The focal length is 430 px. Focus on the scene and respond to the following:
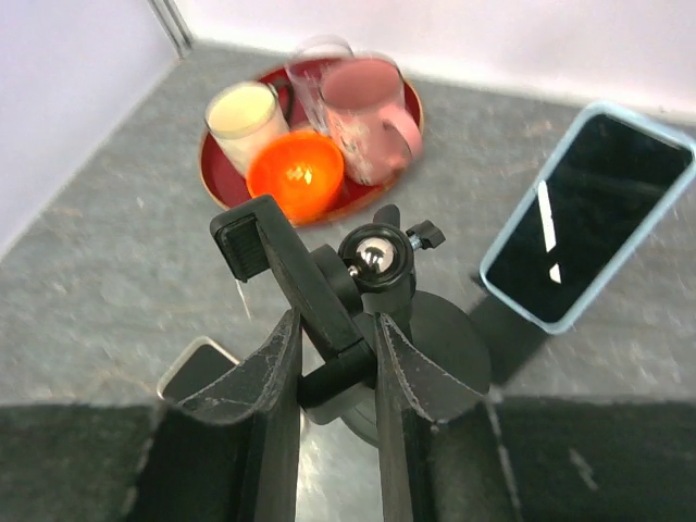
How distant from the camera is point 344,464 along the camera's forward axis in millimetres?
377

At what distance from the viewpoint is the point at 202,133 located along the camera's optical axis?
2.092ft

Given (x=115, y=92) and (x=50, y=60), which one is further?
(x=115, y=92)

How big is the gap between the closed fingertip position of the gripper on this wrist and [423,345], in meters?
0.16

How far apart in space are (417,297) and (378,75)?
0.26 metres

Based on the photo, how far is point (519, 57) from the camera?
0.54 m

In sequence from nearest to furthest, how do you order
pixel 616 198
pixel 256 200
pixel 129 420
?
pixel 129 420
pixel 256 200
pixel 616 198

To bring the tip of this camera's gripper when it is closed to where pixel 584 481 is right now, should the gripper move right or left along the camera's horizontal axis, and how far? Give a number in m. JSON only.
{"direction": "right", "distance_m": 0.019}

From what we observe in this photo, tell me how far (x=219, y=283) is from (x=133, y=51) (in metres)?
0.50

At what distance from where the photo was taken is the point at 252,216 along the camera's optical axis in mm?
144

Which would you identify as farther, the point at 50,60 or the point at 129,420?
the point at 50,60

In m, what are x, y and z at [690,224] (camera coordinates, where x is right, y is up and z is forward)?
(0.347, 0.038, 0.424)

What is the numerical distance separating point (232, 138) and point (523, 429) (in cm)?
50.2

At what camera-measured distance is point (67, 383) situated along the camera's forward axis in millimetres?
470

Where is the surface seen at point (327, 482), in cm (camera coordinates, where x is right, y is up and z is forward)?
(-1.6, -19.4, 37.2)

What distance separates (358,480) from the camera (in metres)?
0.37

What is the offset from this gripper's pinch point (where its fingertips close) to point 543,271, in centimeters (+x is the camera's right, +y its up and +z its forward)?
(14.7, 1.4, 16.2)

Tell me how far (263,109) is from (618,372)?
1.492 feet

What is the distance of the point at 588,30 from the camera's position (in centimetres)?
48.0

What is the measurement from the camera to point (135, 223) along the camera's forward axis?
57.1 cm

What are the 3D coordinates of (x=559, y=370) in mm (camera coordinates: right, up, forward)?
(193, -98, 381)

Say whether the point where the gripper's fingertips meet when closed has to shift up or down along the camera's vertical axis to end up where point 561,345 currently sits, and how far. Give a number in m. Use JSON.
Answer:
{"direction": "down", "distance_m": 0.056}

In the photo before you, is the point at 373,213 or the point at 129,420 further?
the point at 373,213

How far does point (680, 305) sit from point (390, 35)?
0.49 meters

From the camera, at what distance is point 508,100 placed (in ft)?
1.81

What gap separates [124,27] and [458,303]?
0.71m

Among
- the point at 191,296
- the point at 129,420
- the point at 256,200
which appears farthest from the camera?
the point at 191,296
